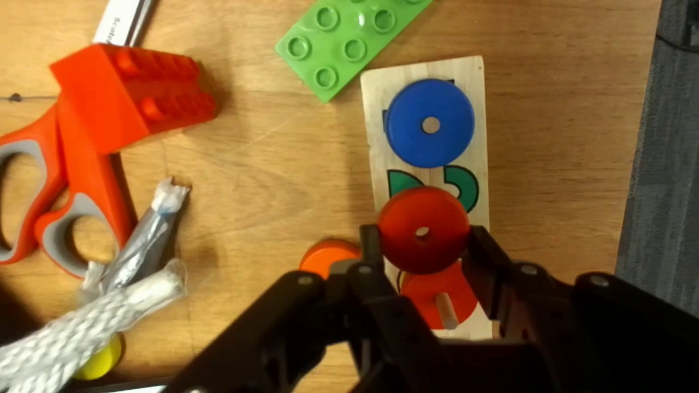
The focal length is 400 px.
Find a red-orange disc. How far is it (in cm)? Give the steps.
Pixel: (423, 220)
Endpoints: (417, 187), (431, 272)
Span in pixels = √((431 - 417)² + (272 - 187)²) = 86 px
Physical span ≈ 3.5 cm
Distance from the camera = focal length · physical span / span in pixels = 400 · 3.5 / 86 = 16.3 cm
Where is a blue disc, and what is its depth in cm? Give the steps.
Pixel: (430, 99)
Endpoints: (398, 155), (462, 91)
Span in pixels = √((462 - 398)² + (155 - 91)²) = 91 px
Physical span ≈ 3.8 cm
Distance from the camera = focal length · physical span / span in pixels = 400 · 3.8 / 91 = 16.7 cm
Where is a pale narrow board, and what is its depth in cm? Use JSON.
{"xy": [384, 81], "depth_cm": 18.3}
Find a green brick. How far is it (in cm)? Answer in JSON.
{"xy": [345, 29], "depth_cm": 16.2}
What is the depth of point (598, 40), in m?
0.180
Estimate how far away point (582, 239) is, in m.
0.207
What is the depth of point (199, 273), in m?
0.217
